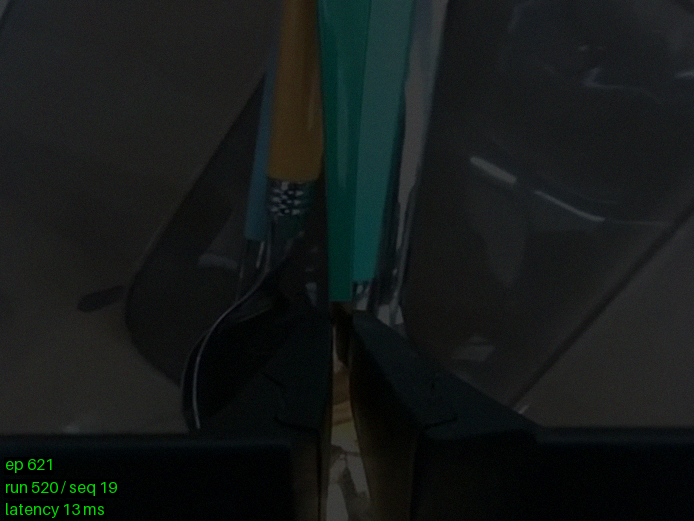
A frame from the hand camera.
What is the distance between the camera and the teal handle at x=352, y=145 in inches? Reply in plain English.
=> The camera is 4.0 in from the teal handle at x=352, y=145.
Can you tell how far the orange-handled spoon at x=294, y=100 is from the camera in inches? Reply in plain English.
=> The orange-handled spoon at x=294, y=100 sits about 4.1 in away.
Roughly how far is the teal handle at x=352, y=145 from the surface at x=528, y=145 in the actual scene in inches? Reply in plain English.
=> They're about 2.5 in apart.
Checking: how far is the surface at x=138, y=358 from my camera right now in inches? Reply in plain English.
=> That's 6.2 in.
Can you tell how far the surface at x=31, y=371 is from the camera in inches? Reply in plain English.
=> 6.3 in.
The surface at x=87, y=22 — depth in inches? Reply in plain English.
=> 5.7 in.
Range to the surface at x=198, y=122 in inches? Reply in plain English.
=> 5.7 in.
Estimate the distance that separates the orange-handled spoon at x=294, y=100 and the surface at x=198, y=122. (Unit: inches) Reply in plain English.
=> approx 2.2 in
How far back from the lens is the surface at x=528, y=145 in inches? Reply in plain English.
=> Depth: 5.5 in.
